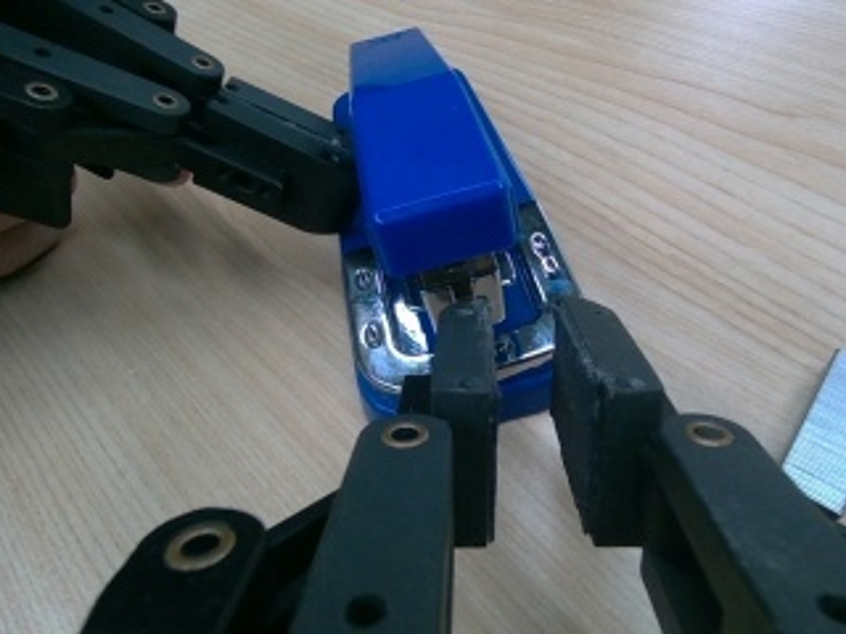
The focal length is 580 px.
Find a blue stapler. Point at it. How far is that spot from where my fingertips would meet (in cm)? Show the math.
Where the fingertips would meet: at (522, 350), depth ≈ 11.2 cm
Blue stapler: at (448, 241), depth ≈ 8.2 cm
Forward = object depth - fingertip depth = 8.2 - 11.2 = -3.0 cm
Right of the fingertips ≈ -1.3 cm
Down from the fingertips ≈ -1.7 cm
Straight-line distance = √(forward² + right² + down²) = √((-3.0)² + (-1.3)² + (-1.7)²) = 3.7 cm
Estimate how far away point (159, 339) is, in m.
0.16
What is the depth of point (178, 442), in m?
0.14
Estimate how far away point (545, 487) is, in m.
0.12
